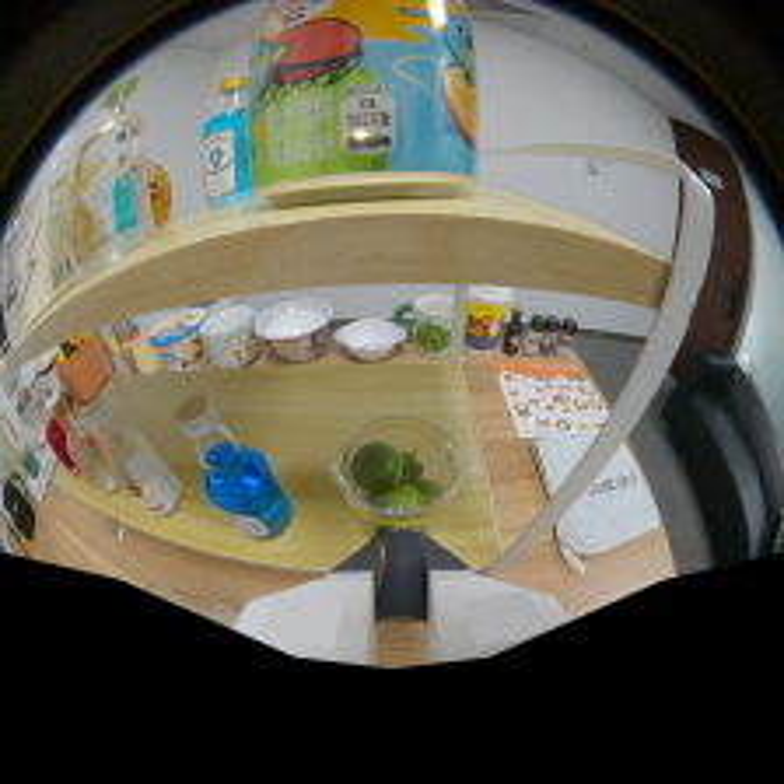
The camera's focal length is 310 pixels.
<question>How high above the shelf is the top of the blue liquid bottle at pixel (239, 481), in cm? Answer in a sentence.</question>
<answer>The top of the blue liquid bottle at pixel (239, 481) is 9.9 cm above the shelf.</answer>
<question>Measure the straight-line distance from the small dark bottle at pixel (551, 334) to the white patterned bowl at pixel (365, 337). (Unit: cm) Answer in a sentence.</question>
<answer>Taking depth into account, the small dark bottle at pixel (551, 334) and the white patterned bowl at pixel (365, 337) are 36.9 cm apart.</answer>
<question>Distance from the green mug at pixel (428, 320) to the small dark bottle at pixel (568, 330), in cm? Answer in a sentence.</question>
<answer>The small dark bottle at pixel (568, 330) and the green mug at pixel (428, 320) are 29.3 cm apart.</answer>
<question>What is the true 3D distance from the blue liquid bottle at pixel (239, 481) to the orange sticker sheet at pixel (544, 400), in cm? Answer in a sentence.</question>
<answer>A straight line from the blue liquid bottle at pixel (239, 481) to the orange sticker sheet at pixel (544, 400) would be 48.6 cm long.</answer>
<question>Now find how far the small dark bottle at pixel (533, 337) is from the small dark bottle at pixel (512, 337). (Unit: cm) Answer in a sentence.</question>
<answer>The distance separating the small dark bottle at pixel (512, 337) and the small dark bottle at pixel (533, 337) is roughly 4.4 cm.</answer>
